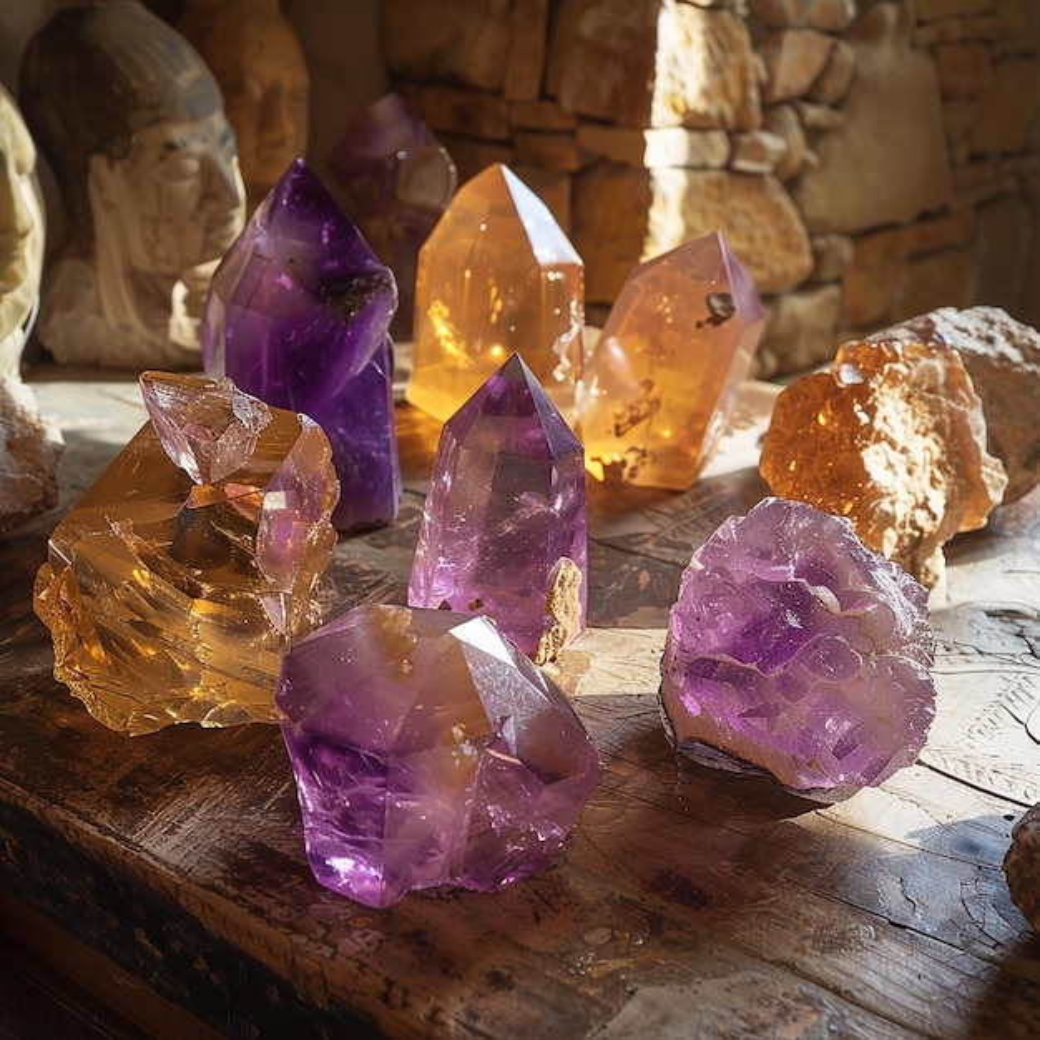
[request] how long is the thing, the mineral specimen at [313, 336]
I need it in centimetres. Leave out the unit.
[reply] 13.1
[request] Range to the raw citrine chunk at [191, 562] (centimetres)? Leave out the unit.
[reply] 64.9
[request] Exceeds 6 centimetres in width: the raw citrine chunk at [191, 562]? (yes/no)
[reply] yes
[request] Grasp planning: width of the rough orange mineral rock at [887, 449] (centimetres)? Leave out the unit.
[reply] 9.2
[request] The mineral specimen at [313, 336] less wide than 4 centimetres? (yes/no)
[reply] no
